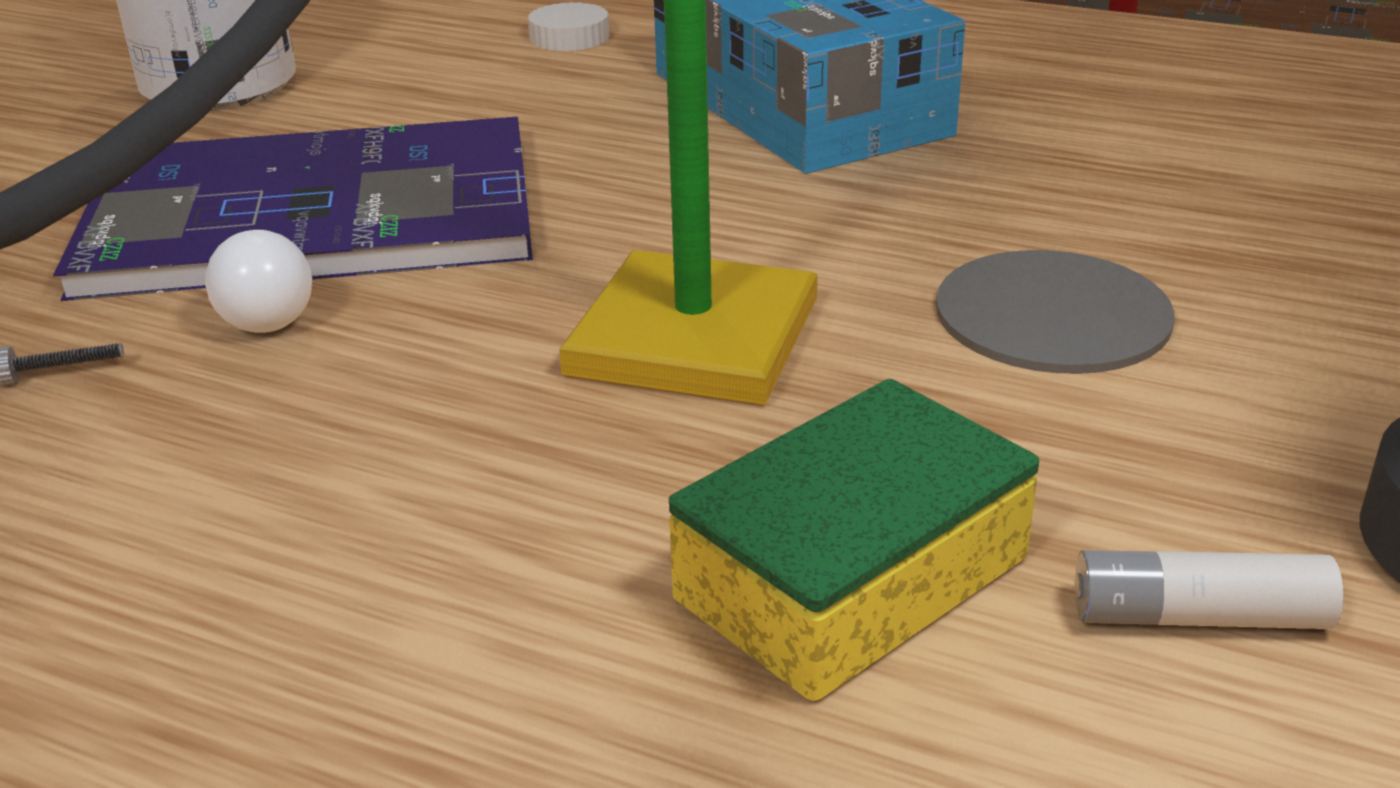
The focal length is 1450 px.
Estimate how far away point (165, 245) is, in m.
0.609
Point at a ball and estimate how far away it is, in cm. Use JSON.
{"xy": [258, 281], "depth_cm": 54.5}
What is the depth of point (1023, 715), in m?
0.389
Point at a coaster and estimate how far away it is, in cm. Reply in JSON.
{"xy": [1055, 311], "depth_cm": 56.2}
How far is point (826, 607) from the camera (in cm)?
37.6
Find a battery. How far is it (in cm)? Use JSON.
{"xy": [1208, 589], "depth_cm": 40.4}
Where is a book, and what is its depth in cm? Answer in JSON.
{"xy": [311, 202], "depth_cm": 64.1}
